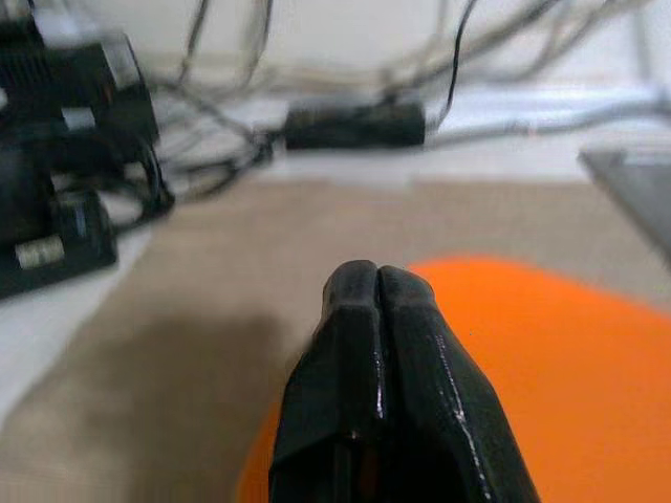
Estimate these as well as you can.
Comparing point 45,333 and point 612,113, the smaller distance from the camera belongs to point 45,333.
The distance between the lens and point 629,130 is 0.403 m.
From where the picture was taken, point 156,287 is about 0.266 m away.
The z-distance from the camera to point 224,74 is 0.435 m.
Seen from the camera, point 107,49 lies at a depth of 0.379 m.
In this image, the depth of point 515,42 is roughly 0.398 m.
